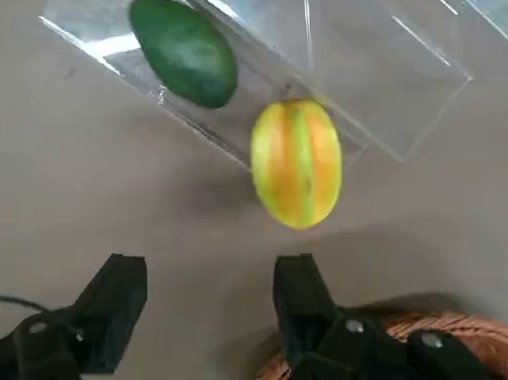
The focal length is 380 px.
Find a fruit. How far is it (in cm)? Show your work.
Pixel: (296, 147)
Endpoints: (291, 101), (302, 229)
Apparent size = sqrt((302 - 291)**2 + (229 - 101)**2) = 128 px
Physical size ~ 10.3 cm
Depth = focal length * physical size / apparent size = 380 * 10.3 / 128 = 30.6 cm
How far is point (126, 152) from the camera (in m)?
0.36
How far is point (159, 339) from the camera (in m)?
0.40
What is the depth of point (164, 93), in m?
0.35
